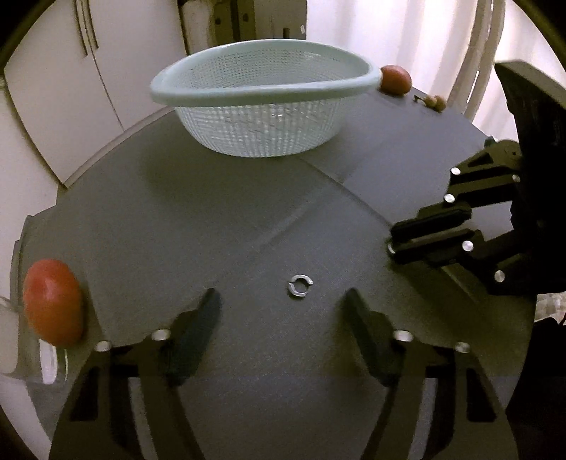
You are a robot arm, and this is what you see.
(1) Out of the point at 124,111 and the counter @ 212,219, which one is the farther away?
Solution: The point at 124,111
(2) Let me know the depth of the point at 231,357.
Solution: 7.7 centimeters
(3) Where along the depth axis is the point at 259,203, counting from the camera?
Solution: 11.7 centimeters
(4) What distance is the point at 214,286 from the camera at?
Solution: 9.3 centimeters
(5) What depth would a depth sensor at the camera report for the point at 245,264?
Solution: 9.9 centimeters
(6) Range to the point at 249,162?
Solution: 13.5 centimeters
